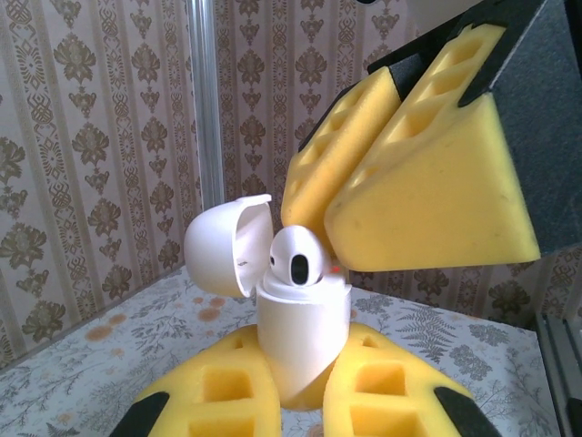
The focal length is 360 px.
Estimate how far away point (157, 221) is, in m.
0.778
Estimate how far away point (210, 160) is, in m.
0.864
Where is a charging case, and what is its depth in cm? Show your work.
Pixel: (300, 332)
Opposite edges: (216, 205), (329, 364)
Size in pixels = sqrt((329 - 216)**2 + (364 - 205)**2) = 195 px
Physical size ~ 4.1 cm
Depth = focal length * physical size / size in pixels = 360 * 4.1 / 195 = 7.6 cm
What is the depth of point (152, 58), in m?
0.694
